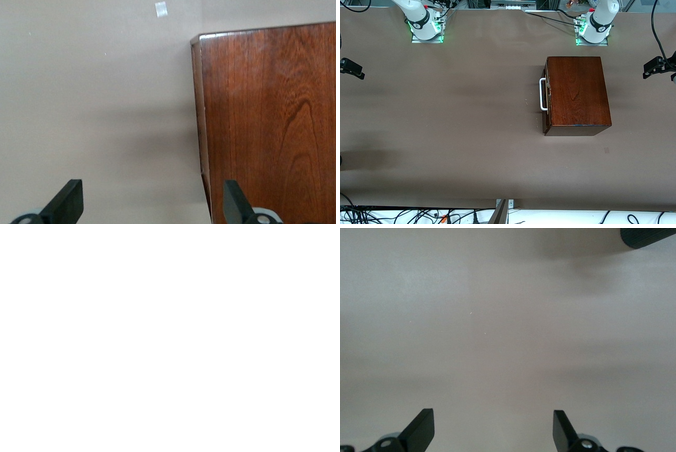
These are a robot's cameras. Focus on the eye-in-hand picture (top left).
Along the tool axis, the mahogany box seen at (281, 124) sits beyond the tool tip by 21.0 centimeters.
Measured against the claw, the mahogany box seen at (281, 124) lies right.
